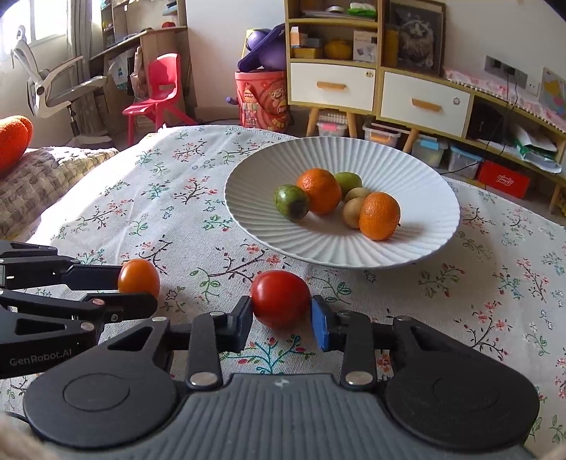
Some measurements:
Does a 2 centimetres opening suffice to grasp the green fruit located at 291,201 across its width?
no
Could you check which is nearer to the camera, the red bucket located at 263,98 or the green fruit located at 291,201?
the green fruit
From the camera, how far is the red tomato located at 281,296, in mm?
140 millimetres
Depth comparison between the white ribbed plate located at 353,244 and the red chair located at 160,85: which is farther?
the red chair
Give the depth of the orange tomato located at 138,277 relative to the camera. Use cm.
15.5 centimetres
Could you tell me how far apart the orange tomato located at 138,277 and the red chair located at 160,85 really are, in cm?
152.7 centimetres
